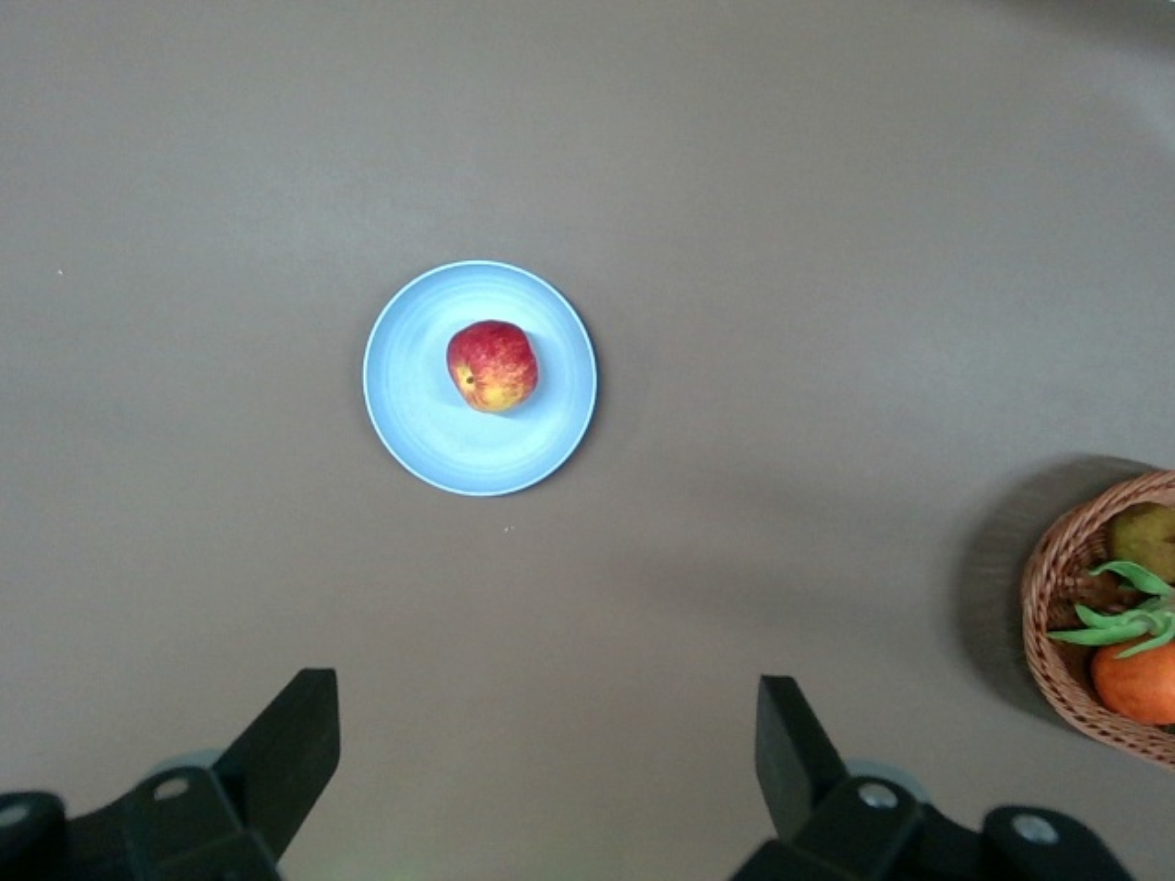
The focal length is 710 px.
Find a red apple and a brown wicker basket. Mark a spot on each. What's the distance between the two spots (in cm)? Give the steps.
Red apple: at (492, 364), depth ≈ 55.0 cm
Brown wicker basket: at (1049, 621), depth ≈ 60.6 cm
Difference across the image ≈ 51.5 cm
Depth difference = 60.6 − 55.0 = 5.6 cm
Total distance = √(difference across the image² + depth difference²) = √(51.5² + 5.6²) = 51.8 cm
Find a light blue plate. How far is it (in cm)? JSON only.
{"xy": [425, 423], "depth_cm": 62.5}
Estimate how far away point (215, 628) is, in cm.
66.4
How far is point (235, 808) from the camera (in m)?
0.111
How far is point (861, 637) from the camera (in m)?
0.651
